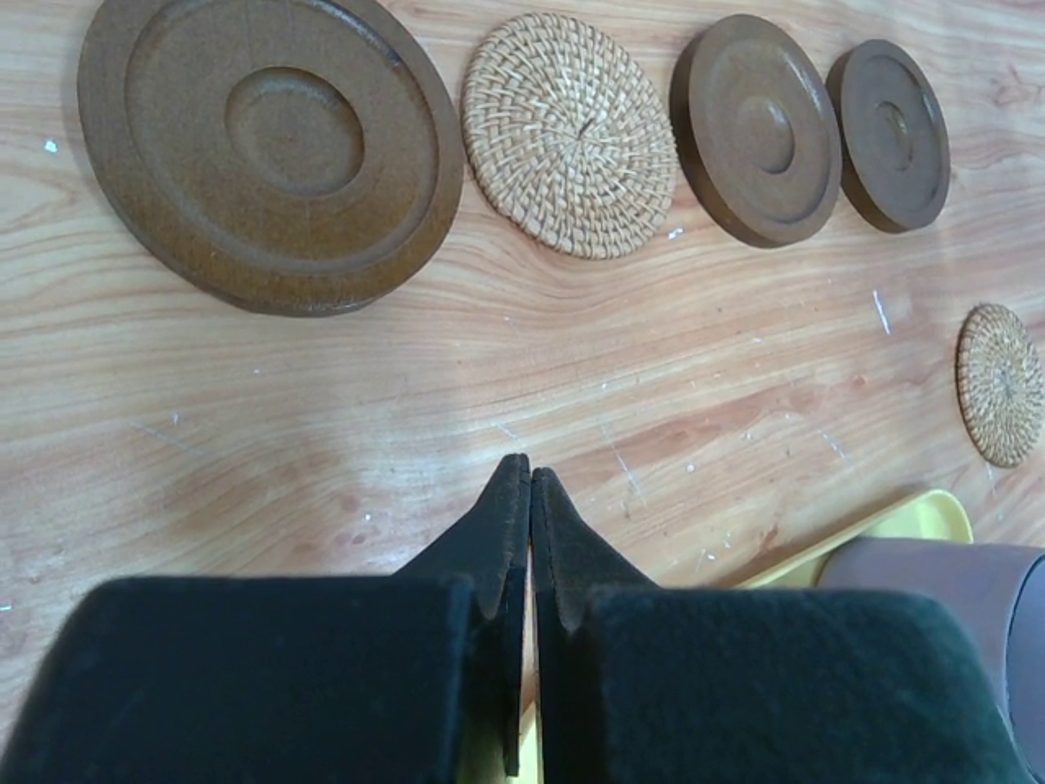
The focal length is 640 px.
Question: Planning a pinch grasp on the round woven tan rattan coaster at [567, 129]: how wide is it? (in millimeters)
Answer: About 97 millimeters.

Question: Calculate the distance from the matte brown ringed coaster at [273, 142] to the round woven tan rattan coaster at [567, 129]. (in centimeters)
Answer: About 11.2 centimeters.

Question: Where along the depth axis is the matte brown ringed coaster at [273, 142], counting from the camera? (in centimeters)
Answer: About 19.1 centimeters.

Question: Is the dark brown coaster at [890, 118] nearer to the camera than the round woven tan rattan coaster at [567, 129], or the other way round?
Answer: The round woven tan rattan coaster.

